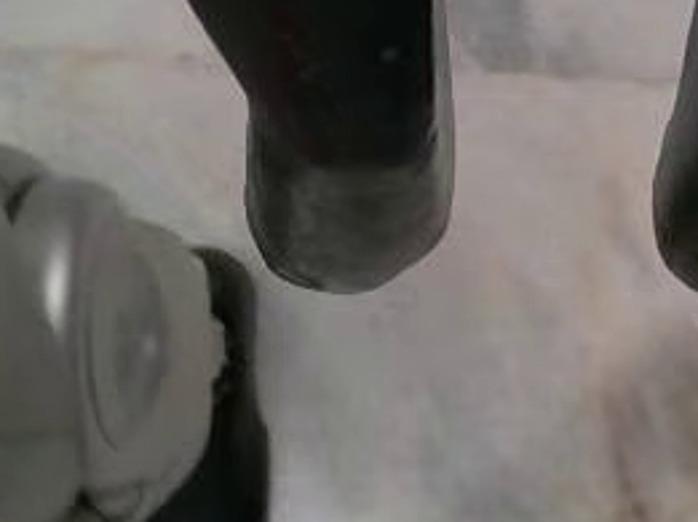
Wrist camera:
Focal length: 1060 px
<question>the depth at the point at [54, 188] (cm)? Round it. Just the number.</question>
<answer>28</answer>
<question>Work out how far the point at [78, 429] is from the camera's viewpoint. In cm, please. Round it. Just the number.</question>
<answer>25</answer>
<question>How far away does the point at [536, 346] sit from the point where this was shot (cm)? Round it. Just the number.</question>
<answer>60</answer>
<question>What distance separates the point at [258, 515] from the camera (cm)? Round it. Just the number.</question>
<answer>58</answer>
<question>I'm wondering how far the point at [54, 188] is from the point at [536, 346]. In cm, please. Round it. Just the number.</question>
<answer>37</answer>
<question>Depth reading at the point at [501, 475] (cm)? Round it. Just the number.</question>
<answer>58</answer>
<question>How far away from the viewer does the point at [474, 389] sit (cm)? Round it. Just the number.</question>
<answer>59</answer>
